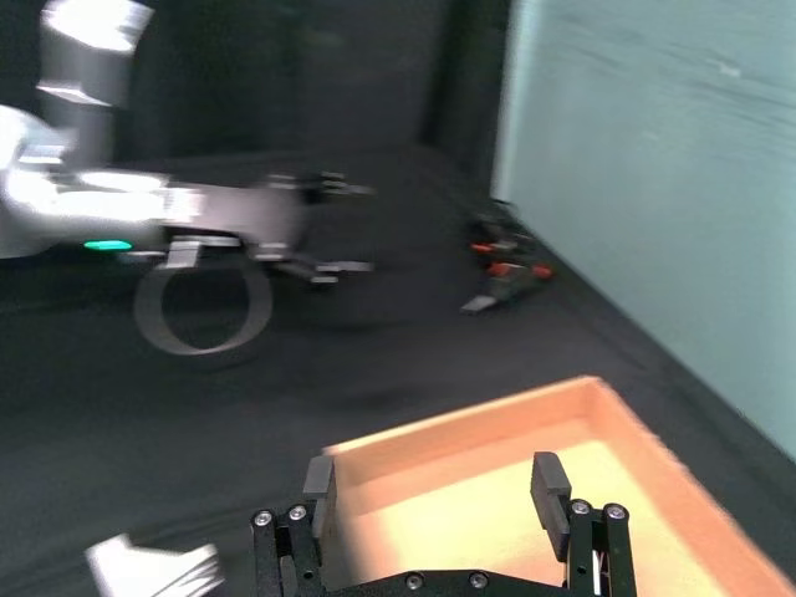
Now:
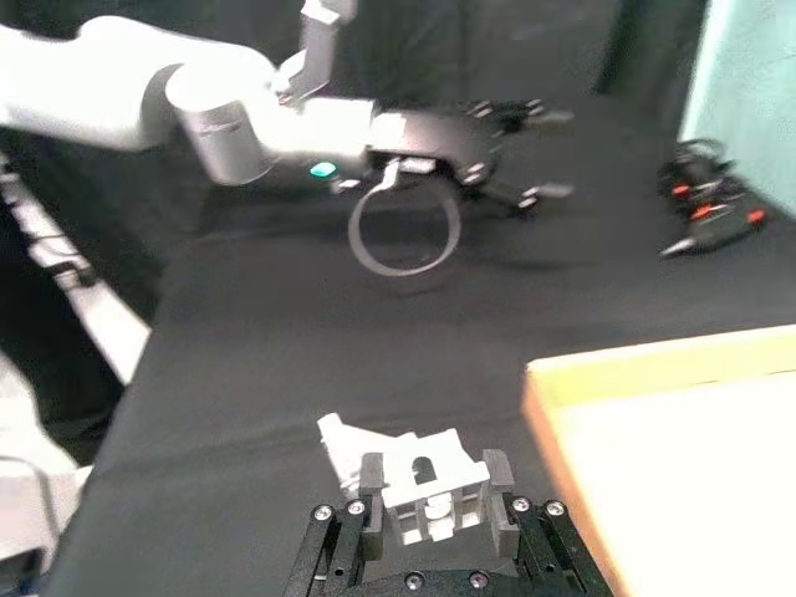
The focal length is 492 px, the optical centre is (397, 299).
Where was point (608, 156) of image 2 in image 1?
[425, 209]
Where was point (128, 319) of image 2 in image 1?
out of view
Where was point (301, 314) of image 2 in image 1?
[92, 402]
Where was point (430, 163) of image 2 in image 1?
[229, 239]
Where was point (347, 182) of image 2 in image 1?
[143, 252]
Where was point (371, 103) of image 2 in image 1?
[160, 177]
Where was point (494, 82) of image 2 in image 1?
[324, 127]
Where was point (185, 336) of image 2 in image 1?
out of view
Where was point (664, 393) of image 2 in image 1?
[462, 455]
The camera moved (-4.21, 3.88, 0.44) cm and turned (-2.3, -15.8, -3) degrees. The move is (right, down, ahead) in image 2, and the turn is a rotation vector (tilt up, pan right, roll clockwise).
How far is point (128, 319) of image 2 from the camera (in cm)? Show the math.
In image 1: out of view, so can't triangulate
Depth by eye ≈ 147.3 cm
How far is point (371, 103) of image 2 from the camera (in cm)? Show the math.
In image 1: (160, 177)
Lens distortion: small
Without the rotation = (160, 177) rotated by (2.3, 15.8, 3) degrees = (316, 159)
Disparity in y = 159 - 103 = 56 px
Pixels from centre = 159 - 299 = -140 px
Depth = (focal length · move down - pixels from centre · move ahead) / disparity = (492 · 3.88 - (-140) · 0.44) / 56 = (1908.96 - (-61.6)) / 56 = 1970.56 / 56 = 35.2 cm
